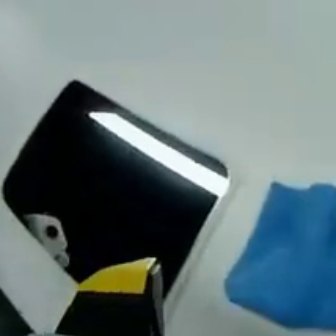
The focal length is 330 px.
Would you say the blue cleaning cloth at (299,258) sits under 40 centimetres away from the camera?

Yes

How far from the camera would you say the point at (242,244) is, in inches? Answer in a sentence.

The range from the camera to the point at (242,244) is 9.7 inches.

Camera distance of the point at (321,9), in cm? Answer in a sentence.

The point at (321,9) lies at roughly 29.4 centimetres from the camera.

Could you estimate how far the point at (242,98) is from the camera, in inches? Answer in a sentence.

From the lens, the point at (242,98) is about 11.4 inches away.

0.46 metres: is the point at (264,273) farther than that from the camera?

No

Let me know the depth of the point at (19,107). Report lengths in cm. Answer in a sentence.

In this image, the depth of the point at (19,107) is roughly 39.9 centimetres.

